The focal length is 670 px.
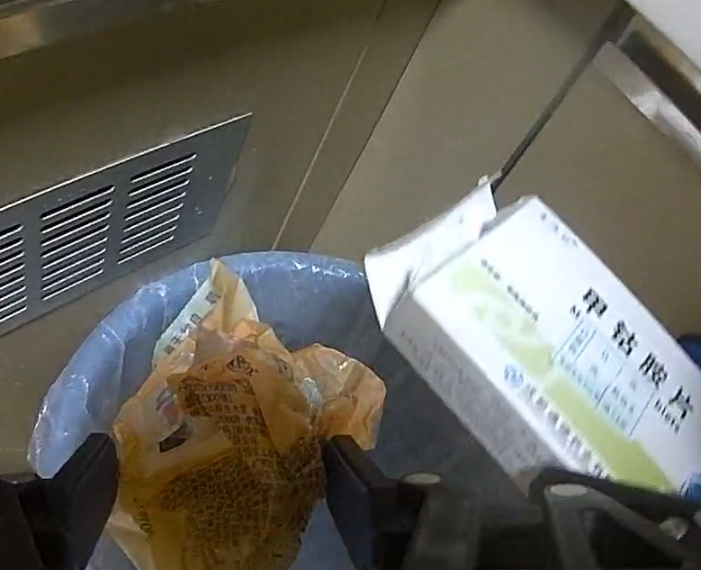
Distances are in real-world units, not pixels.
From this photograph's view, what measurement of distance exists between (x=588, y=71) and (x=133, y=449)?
0.223 m

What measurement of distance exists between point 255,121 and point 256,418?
0.505 ft

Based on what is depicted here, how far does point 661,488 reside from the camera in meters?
0.171

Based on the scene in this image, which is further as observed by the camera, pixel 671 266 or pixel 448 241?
pixel 671 266

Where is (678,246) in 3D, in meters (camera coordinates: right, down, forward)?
(0.138, -0.016, 0.256)

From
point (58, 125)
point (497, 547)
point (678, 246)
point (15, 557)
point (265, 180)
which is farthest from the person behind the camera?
point (265, 180)

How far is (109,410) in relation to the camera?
0.987 feet

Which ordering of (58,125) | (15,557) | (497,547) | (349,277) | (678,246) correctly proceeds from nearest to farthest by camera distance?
(15,557) < (497,547) < (58,125) < (678,246) < (349,277)

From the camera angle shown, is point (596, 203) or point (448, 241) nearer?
point (448, 241)

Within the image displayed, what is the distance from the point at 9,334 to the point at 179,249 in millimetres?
89

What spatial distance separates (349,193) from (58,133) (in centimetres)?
21.7

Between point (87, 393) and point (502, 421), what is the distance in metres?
0.189

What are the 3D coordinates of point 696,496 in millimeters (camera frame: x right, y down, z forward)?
(105, 61, 173)

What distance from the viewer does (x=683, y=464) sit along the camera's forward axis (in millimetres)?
178

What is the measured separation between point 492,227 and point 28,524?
0.526 feet

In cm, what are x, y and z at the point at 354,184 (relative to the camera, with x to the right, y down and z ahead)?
(0.3, -5.8, 38.3)

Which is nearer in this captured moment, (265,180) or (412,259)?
(412,259)

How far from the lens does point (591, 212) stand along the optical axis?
0.283 metres

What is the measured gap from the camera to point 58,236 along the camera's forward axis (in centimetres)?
23.1

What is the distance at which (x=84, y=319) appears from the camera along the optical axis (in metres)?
0.296

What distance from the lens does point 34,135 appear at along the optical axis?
183mm

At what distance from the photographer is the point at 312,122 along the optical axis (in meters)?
0.302

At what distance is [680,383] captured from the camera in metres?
0.194
